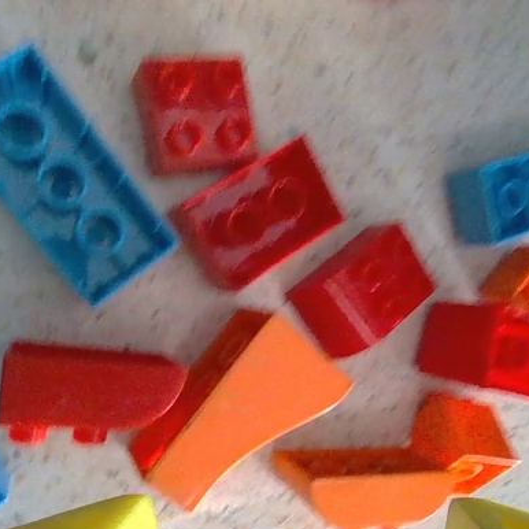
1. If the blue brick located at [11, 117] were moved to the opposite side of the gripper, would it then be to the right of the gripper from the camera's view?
yes
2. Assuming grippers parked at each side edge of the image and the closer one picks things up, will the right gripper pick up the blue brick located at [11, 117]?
no
